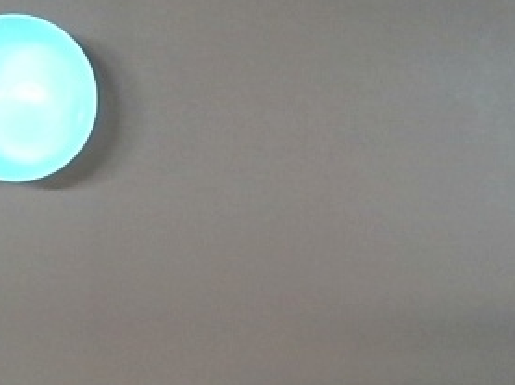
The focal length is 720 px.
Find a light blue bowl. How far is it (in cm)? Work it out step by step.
Pixel: (15, 93)
Edge pixels: (14, 15), (14, 180)
Apparent size = 180 - 15 = 165 px
Actual size ≈ 12.0 cm
Distance = focal length · actual size / apparent size = 720 · 12.0 / 165 = 52.4 cm
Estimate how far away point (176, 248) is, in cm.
56.8
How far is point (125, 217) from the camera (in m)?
0.567
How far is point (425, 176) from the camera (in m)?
0.559
